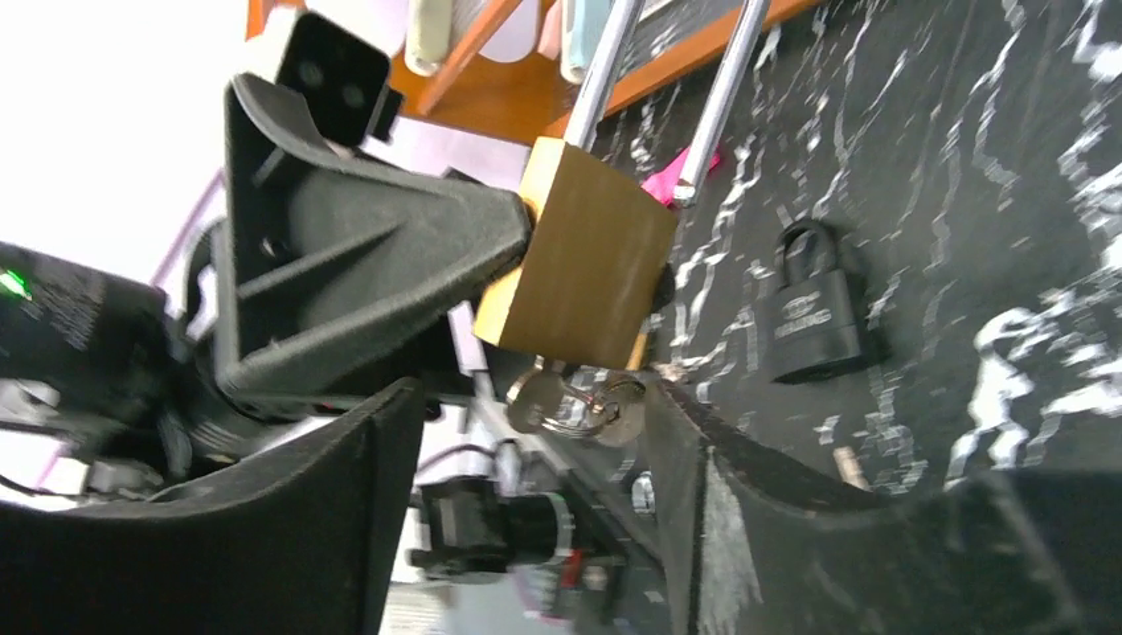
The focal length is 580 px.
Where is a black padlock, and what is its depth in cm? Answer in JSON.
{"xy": [819, 349], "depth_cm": 28.4}
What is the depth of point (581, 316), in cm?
13.5
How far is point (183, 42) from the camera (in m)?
0.58
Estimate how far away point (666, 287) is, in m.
0.16
